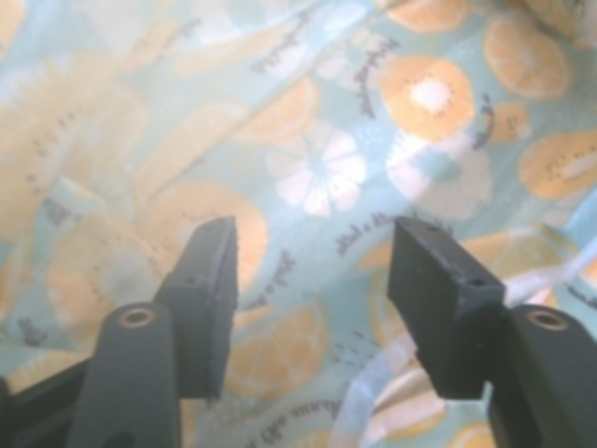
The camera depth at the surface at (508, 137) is 18cm.
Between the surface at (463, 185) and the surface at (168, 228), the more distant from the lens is the surface at (463, 185).
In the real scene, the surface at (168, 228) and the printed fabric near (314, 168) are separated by 6cm, point to point.
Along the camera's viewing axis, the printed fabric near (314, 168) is 16cm out.
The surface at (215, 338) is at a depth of 8cm.
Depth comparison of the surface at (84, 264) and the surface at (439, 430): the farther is the surface at (439, 430).
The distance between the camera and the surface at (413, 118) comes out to 18cm.
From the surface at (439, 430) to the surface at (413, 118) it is 12cm.
